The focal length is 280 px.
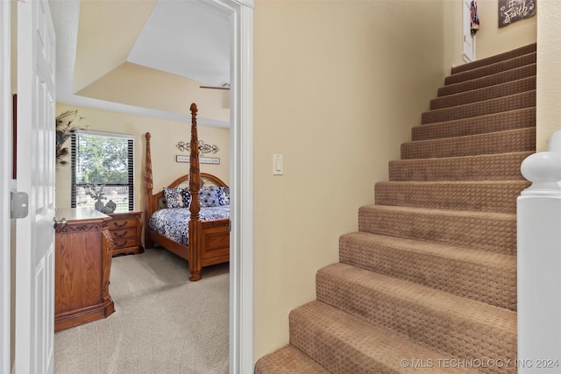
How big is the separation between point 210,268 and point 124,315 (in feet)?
4.46

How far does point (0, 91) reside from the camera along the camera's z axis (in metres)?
0.79

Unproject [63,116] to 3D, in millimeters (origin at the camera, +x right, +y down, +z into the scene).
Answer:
(-3178, -1027, 4137)

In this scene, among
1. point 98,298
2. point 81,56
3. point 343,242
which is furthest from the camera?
point 81,56

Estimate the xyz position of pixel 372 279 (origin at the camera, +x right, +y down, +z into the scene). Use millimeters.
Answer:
(520, 528, 1604)

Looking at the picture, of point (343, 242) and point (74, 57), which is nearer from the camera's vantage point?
point (343, 242)

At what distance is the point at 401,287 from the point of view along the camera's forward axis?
58.5 inches

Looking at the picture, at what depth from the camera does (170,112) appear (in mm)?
4695

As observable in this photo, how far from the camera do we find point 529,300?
0.83m

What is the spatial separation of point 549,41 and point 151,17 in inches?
123

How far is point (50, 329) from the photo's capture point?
4.79 feet

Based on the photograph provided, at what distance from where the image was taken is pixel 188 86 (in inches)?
193

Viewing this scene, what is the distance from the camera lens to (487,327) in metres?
1.11

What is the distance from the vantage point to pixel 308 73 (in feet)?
5.76

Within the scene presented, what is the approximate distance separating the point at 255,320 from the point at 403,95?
7.50 feet

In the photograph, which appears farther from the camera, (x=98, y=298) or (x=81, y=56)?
(x=81, y=56)

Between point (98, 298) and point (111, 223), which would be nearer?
point (98, 298)

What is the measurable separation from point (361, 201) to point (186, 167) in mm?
4144

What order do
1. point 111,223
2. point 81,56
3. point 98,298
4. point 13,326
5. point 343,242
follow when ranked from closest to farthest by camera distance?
point 13,326 < point 343,242 < point 98,298 < point 81,56 < point 111,223

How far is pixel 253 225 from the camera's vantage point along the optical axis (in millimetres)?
1483

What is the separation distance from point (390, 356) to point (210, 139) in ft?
17.0

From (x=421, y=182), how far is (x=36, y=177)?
224cm

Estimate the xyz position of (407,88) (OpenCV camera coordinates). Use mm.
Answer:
(1188, -921, 2648)
